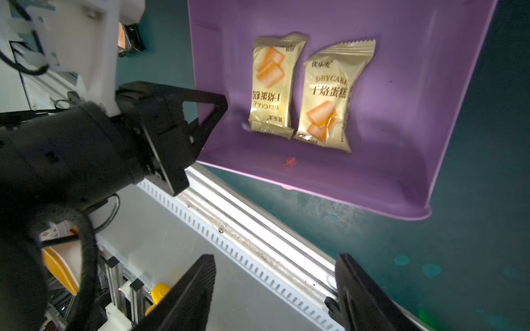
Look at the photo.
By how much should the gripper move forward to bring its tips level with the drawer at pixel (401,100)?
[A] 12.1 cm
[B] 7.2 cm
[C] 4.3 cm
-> [A] 12.1 cm
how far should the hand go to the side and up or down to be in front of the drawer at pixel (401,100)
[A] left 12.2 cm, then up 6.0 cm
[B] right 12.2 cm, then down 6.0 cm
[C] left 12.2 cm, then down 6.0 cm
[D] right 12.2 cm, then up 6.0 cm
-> [D] right 12.2 cm, then up 6.0 cm
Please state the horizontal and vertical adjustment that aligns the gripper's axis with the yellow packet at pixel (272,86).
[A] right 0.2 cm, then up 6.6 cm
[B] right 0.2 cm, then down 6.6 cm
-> [A] right 0.2 cm, then up 6.6 cm
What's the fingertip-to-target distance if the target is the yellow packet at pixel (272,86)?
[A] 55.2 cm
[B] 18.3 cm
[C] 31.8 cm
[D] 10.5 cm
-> [B] 18.3 cm
